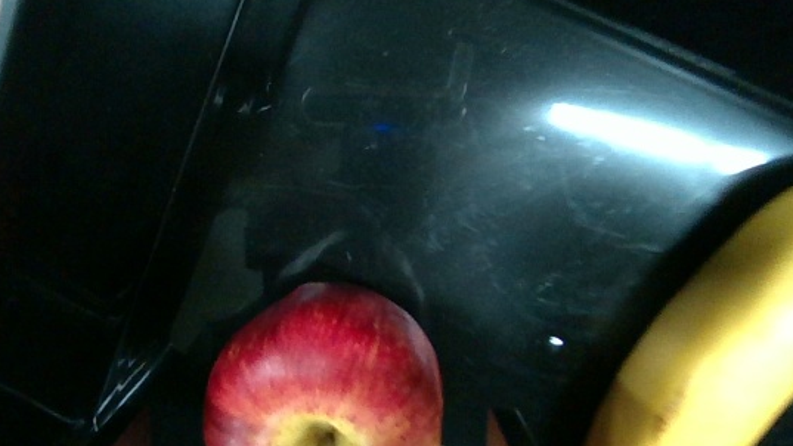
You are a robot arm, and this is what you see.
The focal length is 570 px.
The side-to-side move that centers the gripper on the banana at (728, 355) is 12.2 centimeters to the right.
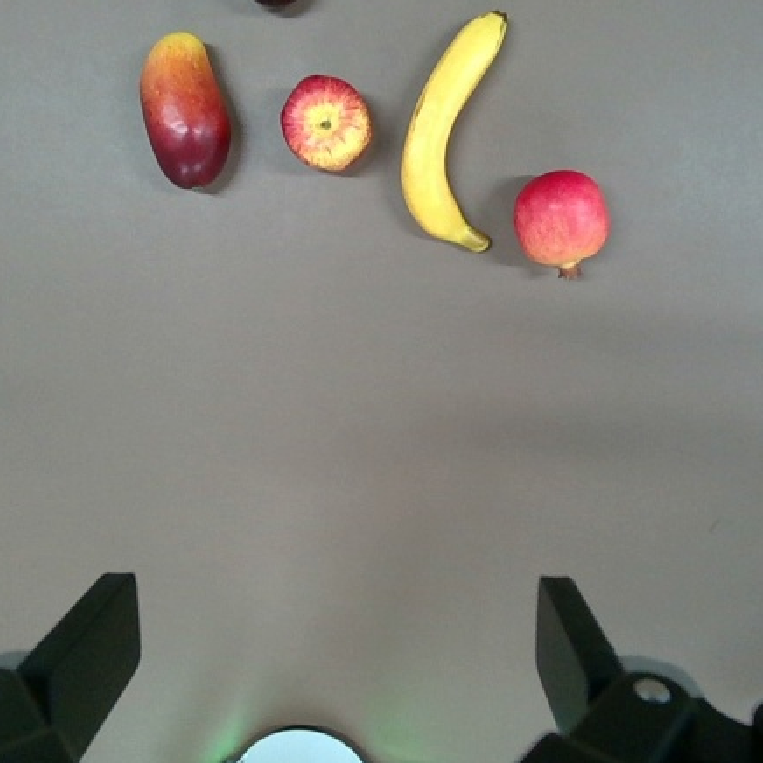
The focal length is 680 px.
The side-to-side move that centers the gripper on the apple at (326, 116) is 3.2 centimeters to the left.
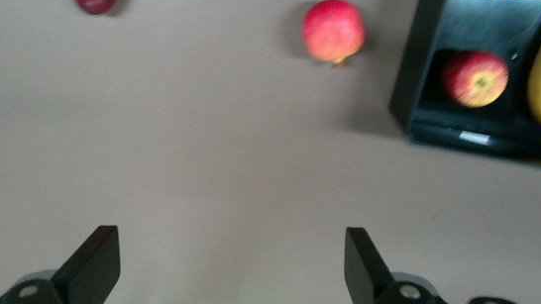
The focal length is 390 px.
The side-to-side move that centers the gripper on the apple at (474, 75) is 27.9 centimeters to the right.
